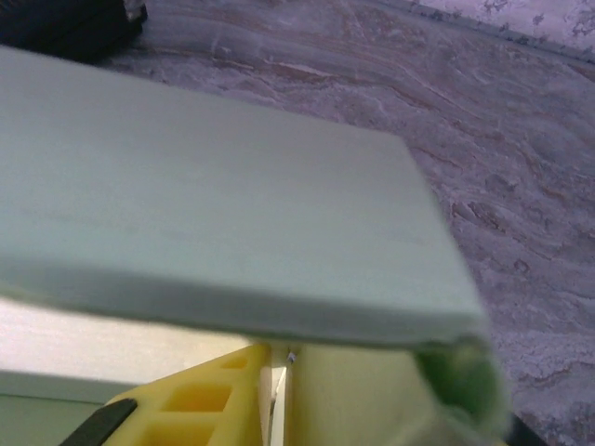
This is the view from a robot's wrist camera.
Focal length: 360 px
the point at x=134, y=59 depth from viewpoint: 30.9cm
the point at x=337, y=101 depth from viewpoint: 33.6cm
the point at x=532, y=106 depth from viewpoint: 38.7cm
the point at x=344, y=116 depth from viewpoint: 33.2cm
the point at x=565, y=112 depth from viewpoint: 39.4cm
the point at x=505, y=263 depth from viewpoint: 31.2cm
